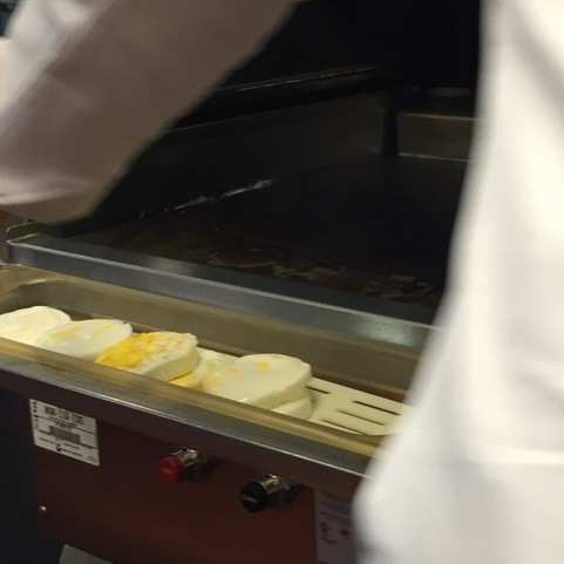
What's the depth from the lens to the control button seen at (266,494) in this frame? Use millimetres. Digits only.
1356
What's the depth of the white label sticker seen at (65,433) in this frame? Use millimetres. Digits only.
1574
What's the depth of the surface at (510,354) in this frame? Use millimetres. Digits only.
866
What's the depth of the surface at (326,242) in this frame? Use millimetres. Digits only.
1678
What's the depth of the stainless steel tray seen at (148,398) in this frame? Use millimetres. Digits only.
1292
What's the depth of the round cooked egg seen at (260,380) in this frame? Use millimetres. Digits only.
1349
